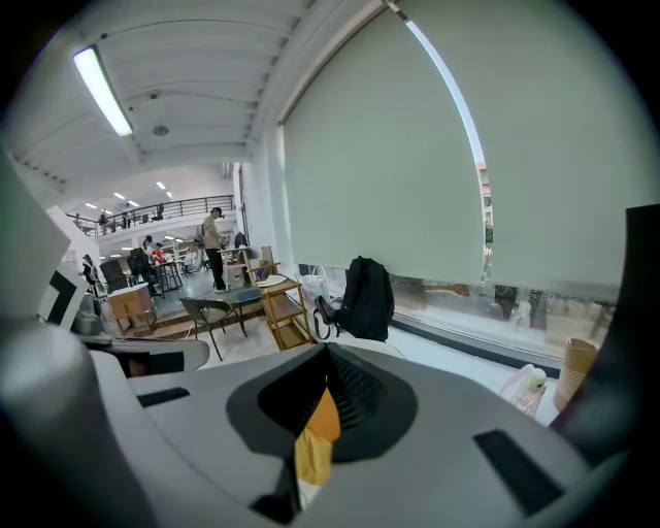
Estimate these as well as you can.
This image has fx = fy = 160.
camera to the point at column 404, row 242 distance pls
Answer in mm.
730 mm
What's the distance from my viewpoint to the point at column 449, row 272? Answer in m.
0.591 m
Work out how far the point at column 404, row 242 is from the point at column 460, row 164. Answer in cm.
42.7 cm
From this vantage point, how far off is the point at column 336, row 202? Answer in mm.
1050 mm
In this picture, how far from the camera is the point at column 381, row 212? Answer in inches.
31.4 in
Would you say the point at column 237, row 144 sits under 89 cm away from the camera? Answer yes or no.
no
